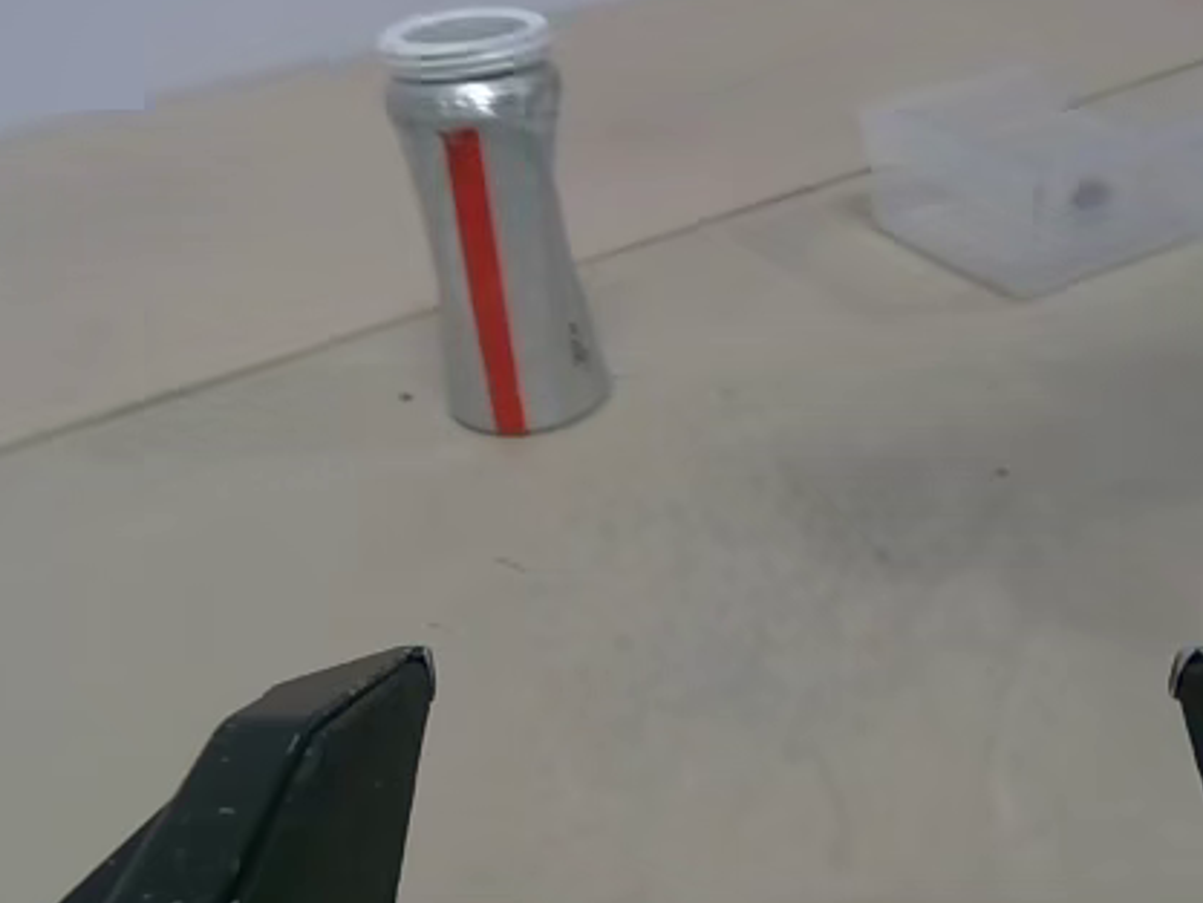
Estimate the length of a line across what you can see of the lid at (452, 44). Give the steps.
Actual size: about 4.3 cm
Endpoints: (379, 51), (548, 36)
Size in the image = sqrt((548 - 379)^2 + (51 - 36)^2) = 170 px
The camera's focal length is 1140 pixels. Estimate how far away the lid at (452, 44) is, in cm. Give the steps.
Distance = focal length * actual size / size in the image = 1140 * 4.3 / 170 = 28.8 cm
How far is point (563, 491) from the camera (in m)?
0.312
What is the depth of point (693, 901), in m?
0.206
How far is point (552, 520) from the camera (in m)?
0.303
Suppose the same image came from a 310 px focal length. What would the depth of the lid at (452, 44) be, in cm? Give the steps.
Distance = focal length * actual size / size in the image = 310 * 4.3 / 170 = 7.8 cm
